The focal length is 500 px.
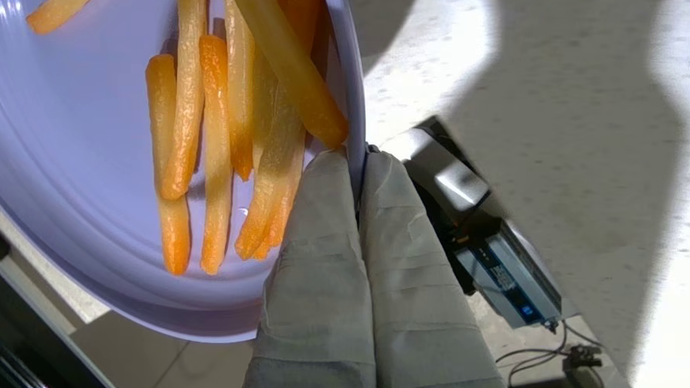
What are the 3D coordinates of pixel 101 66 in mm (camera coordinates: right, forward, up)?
(-94, 184, 49)

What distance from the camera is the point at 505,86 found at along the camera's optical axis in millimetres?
239

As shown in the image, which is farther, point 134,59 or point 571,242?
point 571,242

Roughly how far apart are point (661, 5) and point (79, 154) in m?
0.24

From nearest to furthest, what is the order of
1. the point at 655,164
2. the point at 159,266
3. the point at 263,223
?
the point at 263,223 → the point at 159,266 → the point at 655,164

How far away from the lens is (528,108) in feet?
0.79

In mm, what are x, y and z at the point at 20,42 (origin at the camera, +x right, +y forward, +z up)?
(-128, 186, 60)

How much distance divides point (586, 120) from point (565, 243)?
0.07 m

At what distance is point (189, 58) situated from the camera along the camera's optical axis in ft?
0.48

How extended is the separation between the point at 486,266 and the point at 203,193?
0.81 metres

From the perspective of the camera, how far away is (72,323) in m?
0.45

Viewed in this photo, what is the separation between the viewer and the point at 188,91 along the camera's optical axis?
15.0 centimetres

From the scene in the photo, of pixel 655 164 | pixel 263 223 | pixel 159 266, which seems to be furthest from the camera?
pixel 655 164

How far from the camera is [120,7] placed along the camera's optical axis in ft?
0.57

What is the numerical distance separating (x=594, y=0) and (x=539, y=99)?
46 mm

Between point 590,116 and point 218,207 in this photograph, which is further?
point 590,116

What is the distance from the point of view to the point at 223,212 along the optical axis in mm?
171

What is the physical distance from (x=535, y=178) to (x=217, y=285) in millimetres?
167

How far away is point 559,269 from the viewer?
28.0cm

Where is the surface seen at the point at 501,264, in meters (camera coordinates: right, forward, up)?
(0.274, 0.904, -0.125)

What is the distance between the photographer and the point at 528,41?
226mm

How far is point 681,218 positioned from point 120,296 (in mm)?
257

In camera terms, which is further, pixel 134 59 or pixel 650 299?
pixel 650 299
